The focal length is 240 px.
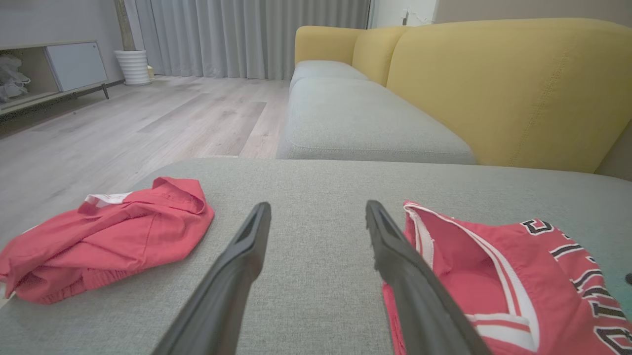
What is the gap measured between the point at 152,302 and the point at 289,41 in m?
3.816

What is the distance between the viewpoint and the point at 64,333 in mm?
187

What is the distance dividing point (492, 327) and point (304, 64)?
249.3cm

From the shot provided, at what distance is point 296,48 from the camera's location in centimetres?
263.9

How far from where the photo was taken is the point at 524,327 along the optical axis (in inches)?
5.47

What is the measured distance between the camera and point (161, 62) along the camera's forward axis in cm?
338.7

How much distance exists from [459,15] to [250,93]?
2.060 meters

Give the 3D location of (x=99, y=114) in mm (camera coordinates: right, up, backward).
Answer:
(-1708, 588, -1828)

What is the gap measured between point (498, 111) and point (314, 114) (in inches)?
20.92

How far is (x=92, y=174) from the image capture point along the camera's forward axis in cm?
108.0

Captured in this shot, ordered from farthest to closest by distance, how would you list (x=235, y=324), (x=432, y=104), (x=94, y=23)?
(x=94, y=23), (x=432, y=104), (x=235, y=324)

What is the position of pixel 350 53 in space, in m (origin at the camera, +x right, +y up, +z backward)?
(0.370, 1.461, -2.576)

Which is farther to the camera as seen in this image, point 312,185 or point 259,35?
point 259,35

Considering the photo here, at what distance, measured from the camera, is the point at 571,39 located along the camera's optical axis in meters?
0.495

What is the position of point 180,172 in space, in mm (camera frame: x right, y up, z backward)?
(-239, 28, -421)

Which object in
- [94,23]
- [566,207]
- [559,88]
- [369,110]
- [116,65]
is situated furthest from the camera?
[116,65]

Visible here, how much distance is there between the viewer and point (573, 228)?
311 millimetres

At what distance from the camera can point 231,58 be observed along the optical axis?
3405mm

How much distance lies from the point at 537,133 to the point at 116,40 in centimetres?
386.9

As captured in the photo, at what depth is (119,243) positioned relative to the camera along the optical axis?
0.218 meters

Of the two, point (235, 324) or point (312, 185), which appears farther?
point (312, 185)

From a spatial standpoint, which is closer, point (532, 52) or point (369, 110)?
point (532, 52)

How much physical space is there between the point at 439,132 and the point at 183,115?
1.887 metres
